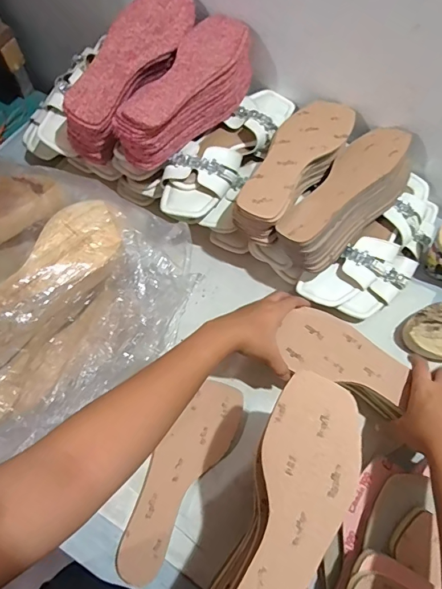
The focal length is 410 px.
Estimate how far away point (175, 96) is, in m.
0.537
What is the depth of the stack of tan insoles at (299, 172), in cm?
57.5
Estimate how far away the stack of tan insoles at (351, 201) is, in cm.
56.1
